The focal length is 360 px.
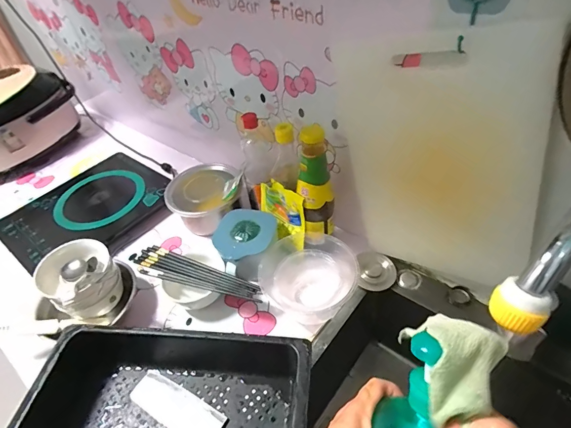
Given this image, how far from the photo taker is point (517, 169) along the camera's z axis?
458 millimetres

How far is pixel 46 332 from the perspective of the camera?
604mm

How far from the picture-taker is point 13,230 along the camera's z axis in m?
0.797

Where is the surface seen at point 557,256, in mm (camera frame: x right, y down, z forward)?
(237, 37, 316)

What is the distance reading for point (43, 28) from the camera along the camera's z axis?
1.219 metres

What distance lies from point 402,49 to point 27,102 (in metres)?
0.953

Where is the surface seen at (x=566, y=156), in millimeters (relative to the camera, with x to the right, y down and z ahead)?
(307, -63, 397)

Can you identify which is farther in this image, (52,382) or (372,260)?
(372,260)

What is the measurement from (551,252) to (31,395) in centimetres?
64.0

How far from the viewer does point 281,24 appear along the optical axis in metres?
0.553

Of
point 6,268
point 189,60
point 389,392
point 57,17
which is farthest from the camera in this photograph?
point 6,268

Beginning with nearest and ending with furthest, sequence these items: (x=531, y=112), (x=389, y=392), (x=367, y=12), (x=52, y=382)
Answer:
(x=389, y=392), (x=531, y=112), (x=367, y=12), (x=52, y=382)

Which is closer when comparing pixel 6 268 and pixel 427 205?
pixel 427 205

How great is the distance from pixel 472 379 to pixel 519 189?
292mm

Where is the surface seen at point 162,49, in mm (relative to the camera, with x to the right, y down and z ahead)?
(-268, -358, 791)

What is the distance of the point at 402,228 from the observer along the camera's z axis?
632 mm

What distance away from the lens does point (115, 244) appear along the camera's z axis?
777mm

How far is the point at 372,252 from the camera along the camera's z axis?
67.6 cm

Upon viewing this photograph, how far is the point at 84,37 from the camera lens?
1.037 meters

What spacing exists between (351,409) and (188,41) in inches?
27.96

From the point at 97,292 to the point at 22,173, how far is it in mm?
637

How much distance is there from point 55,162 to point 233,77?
652 mm

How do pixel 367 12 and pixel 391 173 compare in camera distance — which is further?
pixel 391 173
